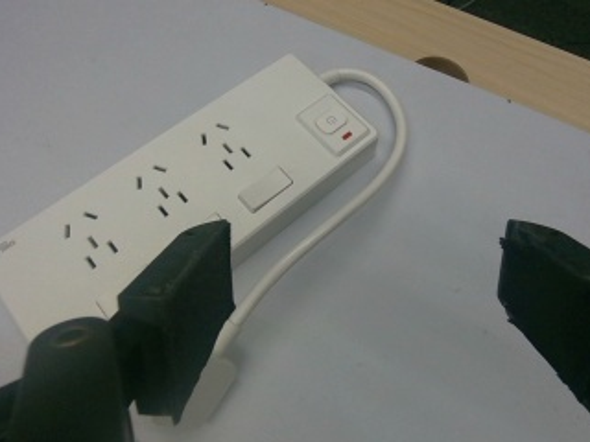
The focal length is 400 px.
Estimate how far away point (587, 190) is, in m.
0.260
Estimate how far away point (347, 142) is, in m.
0.237
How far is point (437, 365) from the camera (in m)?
0.215
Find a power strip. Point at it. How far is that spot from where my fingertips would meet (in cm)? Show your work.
Where the fingertips would meet: pixel (361, 243), depth ≈ 11.2 cm
Power strip: pixel (249, 161), depth ≈ 23.2 cm
Forward = object depth - fingertip depth = 23.2 - 11.2 = 12.0 cm
Right of the fingertips ≈ -5.5 cm
Down from the fingertips ≈ -4.1 cm
Straight-line distance = √(forward² + right² + down²) = √(12.0² + (-5.5)² + (-4.1)²) = 13.8 cm
